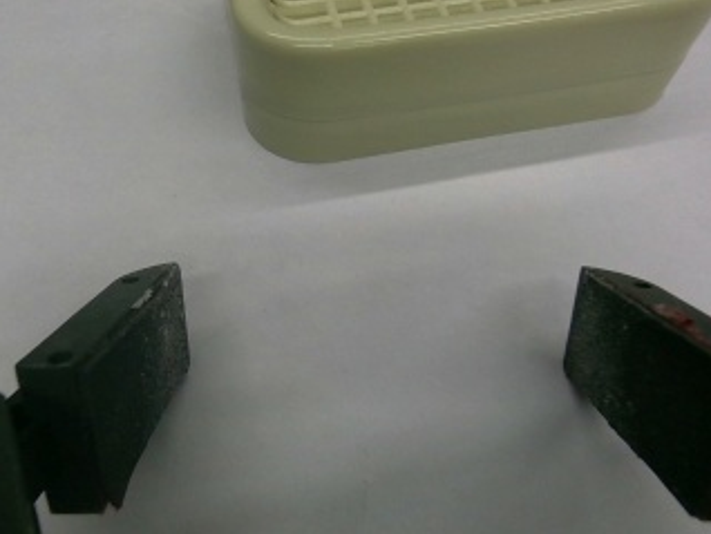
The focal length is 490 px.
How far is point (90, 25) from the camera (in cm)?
15.1
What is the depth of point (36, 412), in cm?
6.0
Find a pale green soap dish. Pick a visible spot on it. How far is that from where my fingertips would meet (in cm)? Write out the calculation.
Where the fingertips would meet: pixel (372, 293), depth ≈ 11.2 cm
Pale green soap dish: pixel (378, 74), depth ≈ 10.6 cm
Forward = object depth − fingertip depth = 10.6 − 11.2 = -0.6 cm
Right of the fingertips ≈ 0.1 cm
Down from the fingertips ≈ -4.9 cm
Distance = √(forward² + right² + down²) = √((-0.6)² + 0.1² + (-4.9)²) = 4.9 cm
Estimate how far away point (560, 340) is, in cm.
10.2
